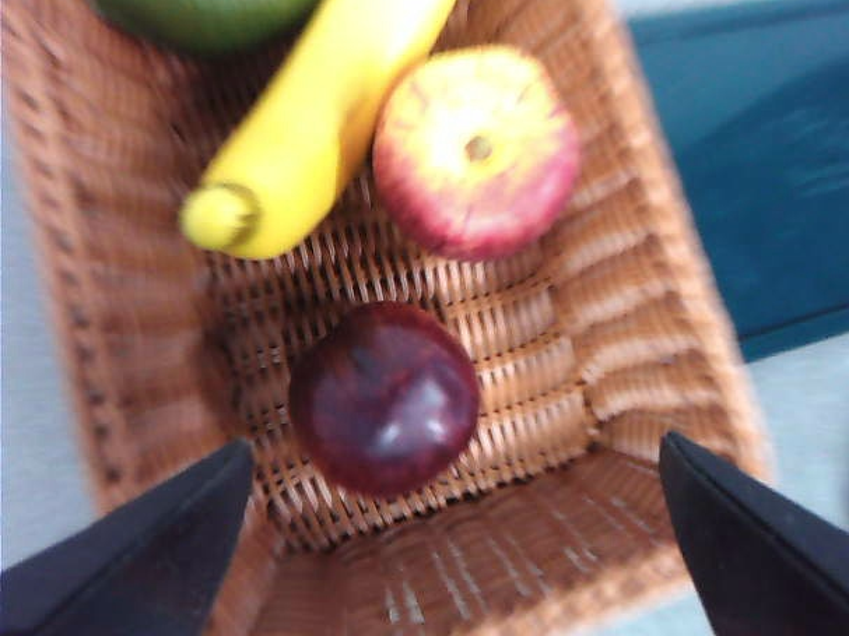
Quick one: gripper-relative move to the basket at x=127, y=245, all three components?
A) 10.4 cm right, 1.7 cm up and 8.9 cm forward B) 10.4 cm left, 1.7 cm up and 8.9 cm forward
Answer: B
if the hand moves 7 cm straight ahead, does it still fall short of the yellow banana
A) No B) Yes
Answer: B
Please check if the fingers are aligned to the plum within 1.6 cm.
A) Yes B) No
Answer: B
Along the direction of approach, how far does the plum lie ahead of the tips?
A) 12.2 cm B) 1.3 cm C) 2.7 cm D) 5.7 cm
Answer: D
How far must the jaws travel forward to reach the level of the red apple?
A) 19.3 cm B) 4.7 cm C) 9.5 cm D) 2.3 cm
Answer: C
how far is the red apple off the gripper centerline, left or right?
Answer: 0.5 cm right
